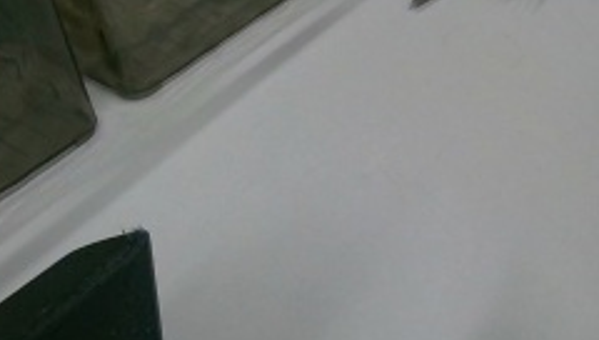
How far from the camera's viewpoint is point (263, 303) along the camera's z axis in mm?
165

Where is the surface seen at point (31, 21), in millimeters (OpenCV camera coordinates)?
(-82, -46, 184)

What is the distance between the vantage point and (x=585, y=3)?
0.953ft

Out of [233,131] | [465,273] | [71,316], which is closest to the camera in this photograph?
[71,316]

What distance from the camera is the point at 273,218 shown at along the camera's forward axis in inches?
7.43

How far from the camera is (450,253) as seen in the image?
0.175 m

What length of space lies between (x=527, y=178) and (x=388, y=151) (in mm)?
55

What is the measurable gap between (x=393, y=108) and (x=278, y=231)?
3.15 inches

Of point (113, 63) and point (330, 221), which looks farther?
point (113, 63)

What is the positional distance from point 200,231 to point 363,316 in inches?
2.47

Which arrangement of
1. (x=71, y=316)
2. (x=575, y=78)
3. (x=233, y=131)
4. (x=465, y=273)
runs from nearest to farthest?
1. (x=71, y=316)
2. (x=465, y=273)
3. (x=233, y=131)
4. (x=575, y=78)

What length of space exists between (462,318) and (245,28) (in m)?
0.178

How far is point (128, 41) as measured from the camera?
217 mm

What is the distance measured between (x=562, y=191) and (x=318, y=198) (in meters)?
0.092

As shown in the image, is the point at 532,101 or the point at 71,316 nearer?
the point at 71,316

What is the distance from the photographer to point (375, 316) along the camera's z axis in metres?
0.160

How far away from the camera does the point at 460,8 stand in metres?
0.286

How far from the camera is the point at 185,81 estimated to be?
0.244 meters

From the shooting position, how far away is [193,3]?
23.5cm

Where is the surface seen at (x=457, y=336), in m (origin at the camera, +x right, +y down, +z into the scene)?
(0.047, 0.050, 0.154)

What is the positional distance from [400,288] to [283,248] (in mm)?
41

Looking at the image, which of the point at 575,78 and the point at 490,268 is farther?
the point at 575,78

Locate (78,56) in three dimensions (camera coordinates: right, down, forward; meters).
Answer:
(-0.087, -0.045, 0.234)
